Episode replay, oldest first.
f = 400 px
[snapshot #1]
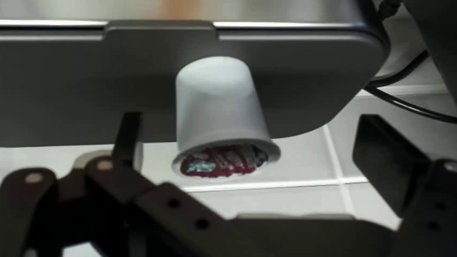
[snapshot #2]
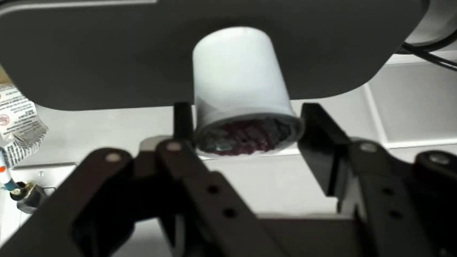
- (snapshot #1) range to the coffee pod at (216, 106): 0.169 m
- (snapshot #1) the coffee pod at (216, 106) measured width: 0.039 m
